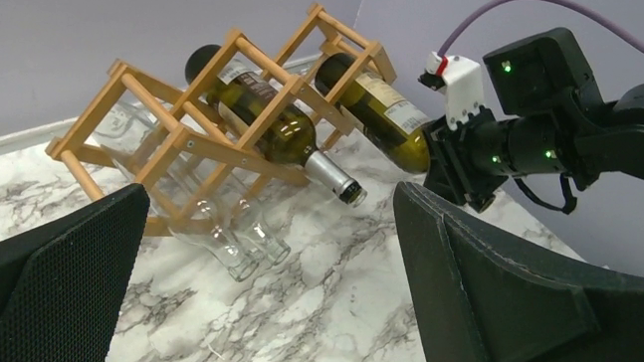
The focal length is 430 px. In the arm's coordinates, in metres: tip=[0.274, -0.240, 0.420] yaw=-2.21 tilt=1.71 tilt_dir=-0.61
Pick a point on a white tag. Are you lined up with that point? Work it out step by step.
White tag: pixel (408, 117)
Spot straight below the gripper: below the picture
Error right in the picture ≈ 0.204 m
Error up in the picture ≈ 0.325 m
Picture right, in the arm's axes = (cos(yaw), sin(yaw)) = (cos(-2.21), sin(-2.21)) = (-0.597, -0.803)
Picture up, in the arm's axes = (-sin(yaw), cos(yaw)) = (0.803, -0.597)
Move = error right × picture right + error up × picture up = 0.204 × (-0.597, -0.803) + 0.325 × (0.803, -0.597) = (0.139, -0.358) m
Goal = tip + move = (0.274, -0.240) + (0.139, -0.358) = (0.413, -0.598) m
Distance to move = √(0.139² + (-0.358)²) = 0.384 m
Lined up (within 0.02 m)? 0.384 ≥ 0.02, so no
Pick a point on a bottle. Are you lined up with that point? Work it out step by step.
Bottle: pixel (241, 94)
Spot straight below the gripper: below the picture
Error right in the picture ≈ -0.009 m
Error up in the picture ≈ 0.304 m
Picture right, in the arm's axes = (cos(yaw), sin(yaw)) = (cos(-2.21), sin(-2.21)) = (-0.597, -0.803)
Picture up, in the arm's axes = (-sin(yaw), cos(yaw)) = (0.803, -0.597)
Move = error right × picture right + error up × picture up = -0.009 × (-0.597, -0.803) + 0.304 × (0.803, -0.597) = (0.249, -0.174) m
Goal = tip + move = (0.274, -0.240) + (0.249, -0.174) = (0.523, -0.414) m
Distance to move = √(0.249² + (-0.174)²) = 0.304 m
Lined up (within 0.02 m)? 0.304 ≥ 0.02, so no
